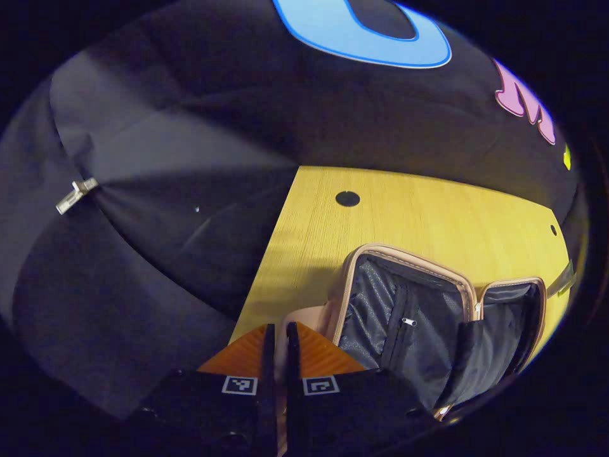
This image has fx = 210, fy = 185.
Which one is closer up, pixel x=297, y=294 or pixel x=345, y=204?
Pixel x=297, y=294.
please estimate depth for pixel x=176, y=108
About 30.7 centimeters.
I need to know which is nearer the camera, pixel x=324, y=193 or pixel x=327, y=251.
Pixel x=327, y=251.
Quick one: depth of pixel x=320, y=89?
About 29.8 centimeters.
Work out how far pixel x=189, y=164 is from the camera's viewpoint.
About 38.5 centimeters.
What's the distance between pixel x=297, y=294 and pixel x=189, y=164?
About 38.8 centimeters.
